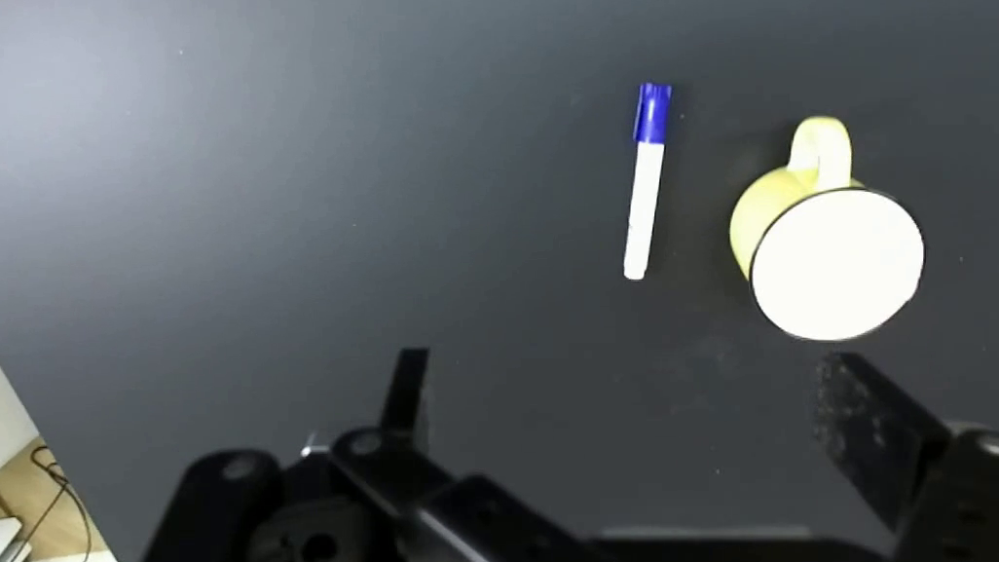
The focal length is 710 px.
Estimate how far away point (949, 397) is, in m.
0.529
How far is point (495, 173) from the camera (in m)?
0.494
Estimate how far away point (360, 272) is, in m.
0.533
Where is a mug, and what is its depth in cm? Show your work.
Pixel: (826, 238)
Endpoints: (768, 172), (881, 324)
Size in the image = sqrt((881 - 768)^2 + (324 - 172)^2) = 189 px
Physical size: about 11.4 cm
Depth = focal length * physical size / size in the image = 710 * 11.4 / 189 = 42.8 cm
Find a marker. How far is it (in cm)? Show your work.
Pixel: (652, 94)
Endpoints: (632, 280), (656, 83)
Size in the image = sqrt((656 - 632)^2 + (280 - 83)^2) = 198 px
Physical size: about 13.3 cm
Depth = focal length * physical size / size in the image = 710 * 13.3 / 198 = 47.7 cm
